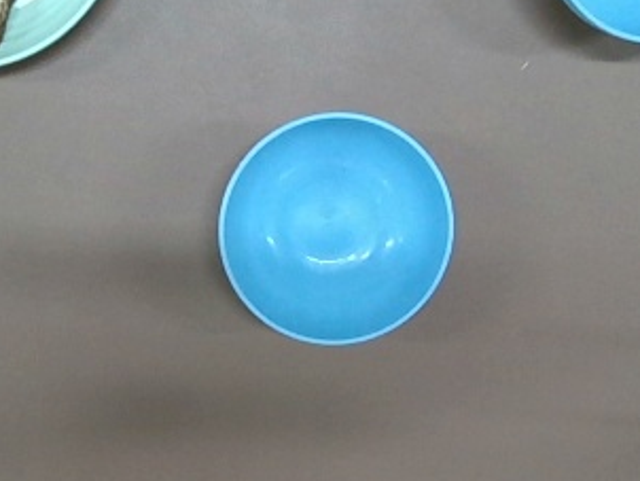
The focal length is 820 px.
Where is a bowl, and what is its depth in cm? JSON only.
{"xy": [338, 204], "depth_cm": 50.6}
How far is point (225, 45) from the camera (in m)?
0.497
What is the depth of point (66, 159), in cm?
50.9
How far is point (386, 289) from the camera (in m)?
0.503
